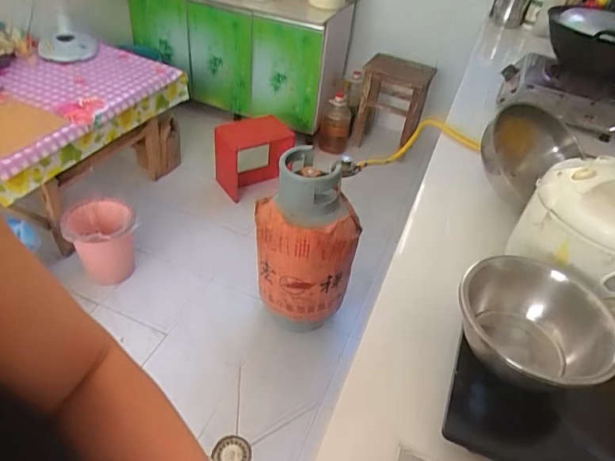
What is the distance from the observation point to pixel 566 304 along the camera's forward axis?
25.50 inches

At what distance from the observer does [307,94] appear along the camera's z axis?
8.139 feet

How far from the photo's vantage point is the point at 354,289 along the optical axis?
6.162 ft

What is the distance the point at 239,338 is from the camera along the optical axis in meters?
1.697

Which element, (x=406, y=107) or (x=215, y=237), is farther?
(x=406, y=107)

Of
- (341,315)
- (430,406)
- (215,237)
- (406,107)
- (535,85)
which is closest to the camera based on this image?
(430,406)

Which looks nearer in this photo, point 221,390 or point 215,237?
point 221,390

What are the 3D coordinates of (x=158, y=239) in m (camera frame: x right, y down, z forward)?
(-0.663, 0.041, 2.016)

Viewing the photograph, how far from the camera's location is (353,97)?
2.443 meters

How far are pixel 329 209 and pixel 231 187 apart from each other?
0.958 meters

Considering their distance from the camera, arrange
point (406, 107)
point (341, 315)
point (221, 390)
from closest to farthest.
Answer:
1. point (221, 390)
2. point (341, 315)
3. point (406, 107)

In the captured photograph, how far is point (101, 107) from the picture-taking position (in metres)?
1.803

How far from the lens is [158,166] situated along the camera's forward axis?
2219 millimetres

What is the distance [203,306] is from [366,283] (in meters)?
0.685

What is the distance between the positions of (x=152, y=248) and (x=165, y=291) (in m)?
0.223

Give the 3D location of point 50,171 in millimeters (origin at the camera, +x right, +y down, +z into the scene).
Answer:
(-879, -202, 1544)

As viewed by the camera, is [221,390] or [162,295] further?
[162,295]

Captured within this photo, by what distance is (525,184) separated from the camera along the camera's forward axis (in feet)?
3.722

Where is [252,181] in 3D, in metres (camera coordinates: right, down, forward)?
(-0.268, -0.237, 2.199)

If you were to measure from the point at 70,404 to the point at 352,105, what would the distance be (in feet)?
7.730

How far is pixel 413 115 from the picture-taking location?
2540 mm

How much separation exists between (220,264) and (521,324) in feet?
4.659

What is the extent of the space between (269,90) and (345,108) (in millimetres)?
439
